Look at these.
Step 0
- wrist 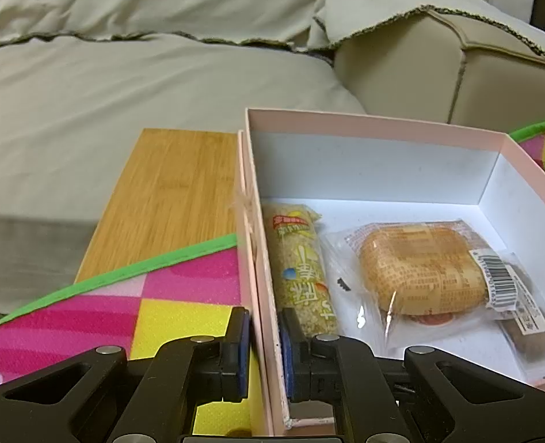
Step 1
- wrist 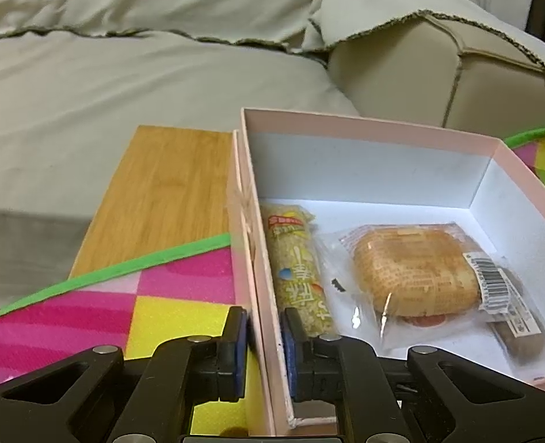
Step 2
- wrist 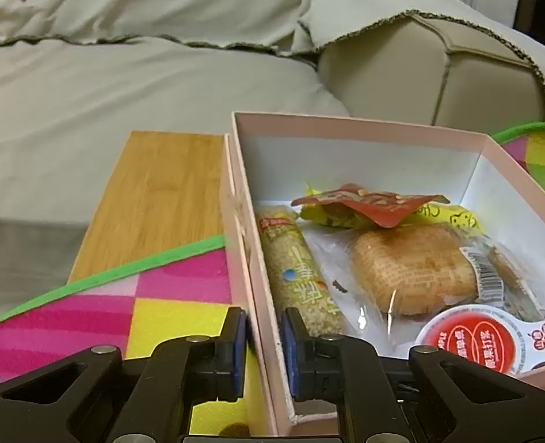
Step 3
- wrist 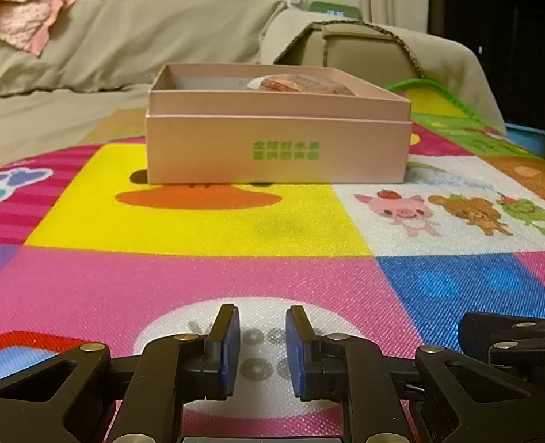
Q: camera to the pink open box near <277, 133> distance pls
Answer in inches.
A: approximately 12.4 inches
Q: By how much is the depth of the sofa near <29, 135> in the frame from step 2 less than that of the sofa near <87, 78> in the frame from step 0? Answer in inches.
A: 5.9 inches
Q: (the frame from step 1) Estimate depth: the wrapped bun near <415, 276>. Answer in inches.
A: approximately 8.4 inches
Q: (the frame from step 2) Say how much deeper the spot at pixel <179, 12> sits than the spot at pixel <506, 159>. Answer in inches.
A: approximately 23.2 inches
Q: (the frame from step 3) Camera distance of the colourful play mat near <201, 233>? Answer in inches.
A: approximately 10.1 inches
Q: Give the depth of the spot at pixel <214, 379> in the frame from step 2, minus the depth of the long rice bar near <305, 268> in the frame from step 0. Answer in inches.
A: -4.8 inches
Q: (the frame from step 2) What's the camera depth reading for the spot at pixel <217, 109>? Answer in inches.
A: approximately 24.5 inches
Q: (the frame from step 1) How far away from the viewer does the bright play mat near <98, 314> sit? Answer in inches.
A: approximately 8.1 inches
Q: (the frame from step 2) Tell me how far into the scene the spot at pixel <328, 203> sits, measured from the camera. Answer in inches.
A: approximately 10.0 inches
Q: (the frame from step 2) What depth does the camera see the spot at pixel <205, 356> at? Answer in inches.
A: approximately 4.1 inches
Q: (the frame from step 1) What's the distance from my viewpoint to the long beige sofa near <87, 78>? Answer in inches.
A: approximately 24.7 inches
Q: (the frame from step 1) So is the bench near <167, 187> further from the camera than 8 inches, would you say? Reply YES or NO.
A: YES
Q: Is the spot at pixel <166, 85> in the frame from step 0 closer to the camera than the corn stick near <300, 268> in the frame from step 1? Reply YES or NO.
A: NO
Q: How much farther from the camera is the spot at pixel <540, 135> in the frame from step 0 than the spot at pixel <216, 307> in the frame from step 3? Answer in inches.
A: 8.7 inches
